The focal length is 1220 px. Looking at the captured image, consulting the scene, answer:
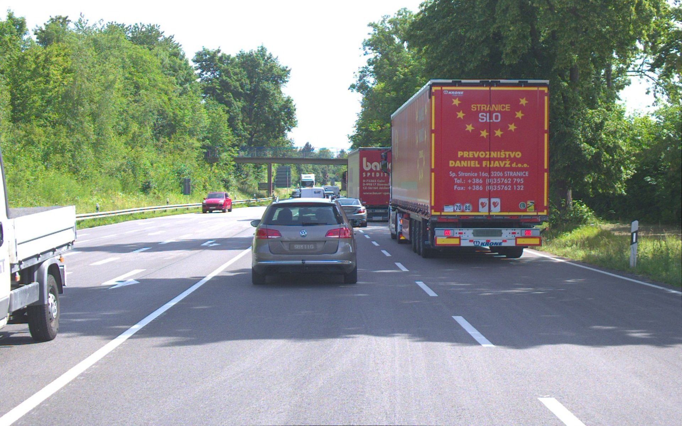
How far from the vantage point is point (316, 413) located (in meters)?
8.54

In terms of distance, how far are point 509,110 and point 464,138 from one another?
1118 millimetres

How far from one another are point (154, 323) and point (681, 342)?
5990 millimetres

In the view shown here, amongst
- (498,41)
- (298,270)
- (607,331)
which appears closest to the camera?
(607,331)

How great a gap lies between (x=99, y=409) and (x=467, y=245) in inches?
704

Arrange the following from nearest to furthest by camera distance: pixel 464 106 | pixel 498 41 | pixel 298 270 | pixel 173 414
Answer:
1. pixel 173 414
2. pixel 298 270
3. pixel 464 106
4. pixel 498 41

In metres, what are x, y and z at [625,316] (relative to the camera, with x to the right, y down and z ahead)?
(3.61, 1.35, 15.30)

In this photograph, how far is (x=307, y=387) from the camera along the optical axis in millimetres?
9714

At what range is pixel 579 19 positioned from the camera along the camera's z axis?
40.1m

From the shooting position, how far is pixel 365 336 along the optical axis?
13162 mm

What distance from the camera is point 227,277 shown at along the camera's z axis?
22239 mm

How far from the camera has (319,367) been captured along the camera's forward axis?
10.7 m

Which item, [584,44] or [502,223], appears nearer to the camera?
[502,223]

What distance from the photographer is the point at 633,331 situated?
13.6m

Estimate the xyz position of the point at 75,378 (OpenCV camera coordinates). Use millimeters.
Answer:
(-2186, 1405, 10120)

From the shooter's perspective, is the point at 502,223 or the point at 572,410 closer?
the point at 572,410

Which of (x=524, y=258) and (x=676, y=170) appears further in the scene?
(x=676, y=170)

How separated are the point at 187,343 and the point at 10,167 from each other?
2698 mm

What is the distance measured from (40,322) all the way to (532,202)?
597 inches

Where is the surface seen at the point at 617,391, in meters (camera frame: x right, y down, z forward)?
(2.14, 1.40, 9.35)

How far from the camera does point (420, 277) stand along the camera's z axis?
2212 cm

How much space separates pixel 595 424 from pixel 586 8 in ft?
123

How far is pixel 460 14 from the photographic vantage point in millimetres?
43193
